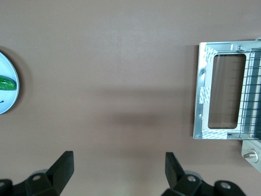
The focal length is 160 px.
Operator: Judging from the image, how far is the oven door at (202, 95) from the oven knob at (250, 154)? A rough figure will do.
Robot: 212 millimetres.
Operator: The oven door at (202, 95) is how far from the camera? A rough figure will do.
Robot: 462 millimetres.
Operator: How far does the camera sit from the oven knob at (250, 154)? A rough figure will do.
Robot: 443 millimetres.
